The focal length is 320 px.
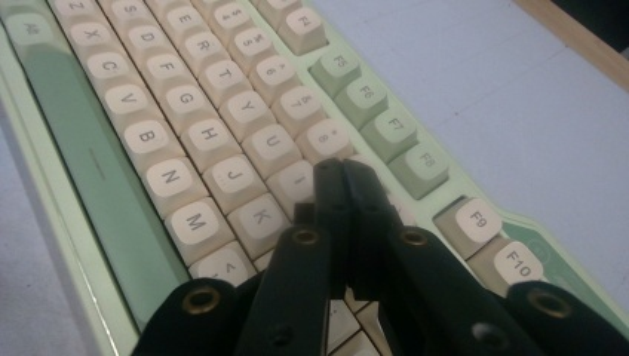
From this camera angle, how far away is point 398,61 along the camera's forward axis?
208 mm

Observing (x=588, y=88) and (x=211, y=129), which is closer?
(x=211, y=129)

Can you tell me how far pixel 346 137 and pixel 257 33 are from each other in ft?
0.209

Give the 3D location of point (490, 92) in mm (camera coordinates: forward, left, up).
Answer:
(212, -116, 56)

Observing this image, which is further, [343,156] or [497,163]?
[497,163]

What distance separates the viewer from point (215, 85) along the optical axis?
13.0 cm

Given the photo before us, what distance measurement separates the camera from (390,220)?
0.252 feet

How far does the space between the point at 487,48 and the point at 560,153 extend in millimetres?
92

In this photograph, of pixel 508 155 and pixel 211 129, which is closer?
pixel 211 129

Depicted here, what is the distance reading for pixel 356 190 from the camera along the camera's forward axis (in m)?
0.084

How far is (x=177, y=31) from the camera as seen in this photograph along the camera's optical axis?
0.460ft

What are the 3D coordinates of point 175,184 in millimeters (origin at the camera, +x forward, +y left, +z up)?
(109, 47, -2)

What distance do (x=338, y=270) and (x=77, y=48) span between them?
0.441ft

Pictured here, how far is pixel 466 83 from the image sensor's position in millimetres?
211

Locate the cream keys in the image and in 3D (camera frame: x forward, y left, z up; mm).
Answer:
(252,149), at (120, 23, 11)

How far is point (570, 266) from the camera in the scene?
0.119 meters

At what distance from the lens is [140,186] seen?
110 mm

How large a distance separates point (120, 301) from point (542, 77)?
0.931ft
